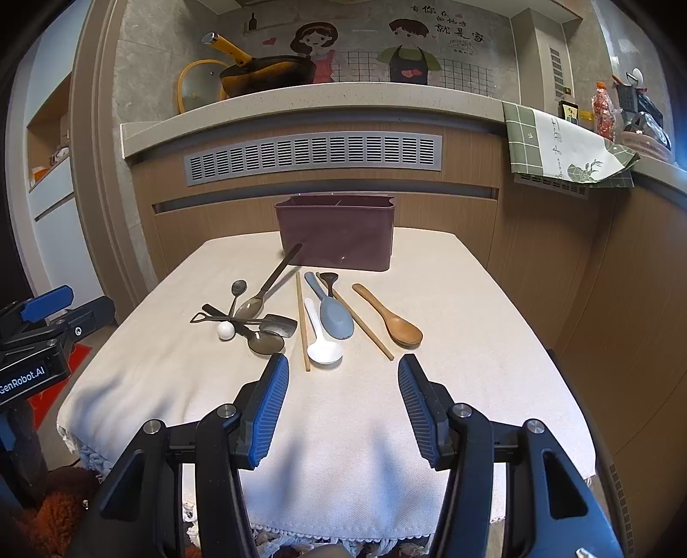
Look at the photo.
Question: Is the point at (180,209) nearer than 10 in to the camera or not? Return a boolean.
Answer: False

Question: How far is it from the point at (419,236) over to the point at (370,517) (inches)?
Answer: It's about 20.0 in.

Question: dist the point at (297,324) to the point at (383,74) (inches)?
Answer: Around 41.3 in.

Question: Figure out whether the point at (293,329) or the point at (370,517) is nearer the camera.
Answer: The point at (370,517) is closest.

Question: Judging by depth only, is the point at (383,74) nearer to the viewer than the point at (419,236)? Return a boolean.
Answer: False

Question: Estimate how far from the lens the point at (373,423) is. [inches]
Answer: The depth is 7.6 in.

